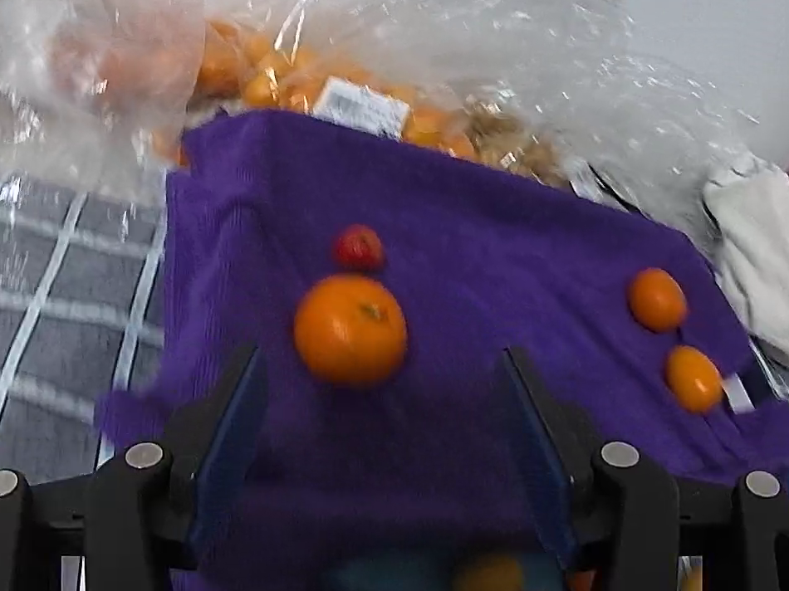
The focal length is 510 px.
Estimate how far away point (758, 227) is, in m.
0.37
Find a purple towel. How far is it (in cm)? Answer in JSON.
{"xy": [497, 258], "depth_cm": 29.5}
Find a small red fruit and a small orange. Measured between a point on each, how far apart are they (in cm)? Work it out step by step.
Small red fruit: pixel (359, 251), depth ≈ 23.4 cm
Small orange: pixel (350, 329), depth ≈ 17.7 cm
Offset in the image plane ≈ 2.5 cm
Depth offset = 23.4 − 17.7 = 5.7 cm
Distance = √(offset in the image plane² + depth offset²) = √(2.5² + 5.7²) = 6.2 cm
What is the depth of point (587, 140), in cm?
38.2
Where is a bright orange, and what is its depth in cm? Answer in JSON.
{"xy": [659, 307], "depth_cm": 28.5}
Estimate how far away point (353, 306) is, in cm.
18.2
